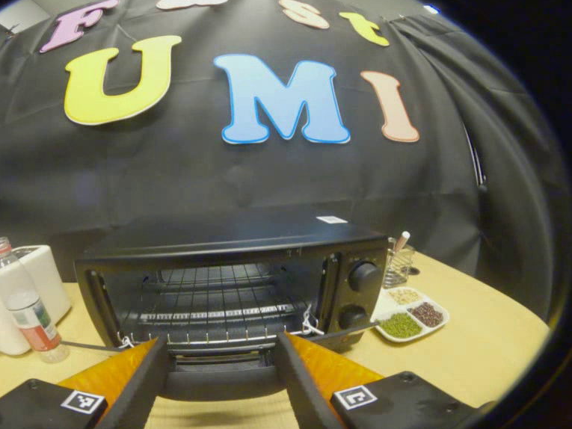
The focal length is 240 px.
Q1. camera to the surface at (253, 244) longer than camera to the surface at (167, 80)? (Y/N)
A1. N

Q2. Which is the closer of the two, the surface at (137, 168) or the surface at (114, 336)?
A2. the surface at (114, 336)

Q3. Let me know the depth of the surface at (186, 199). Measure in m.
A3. approx. 0.52 metres

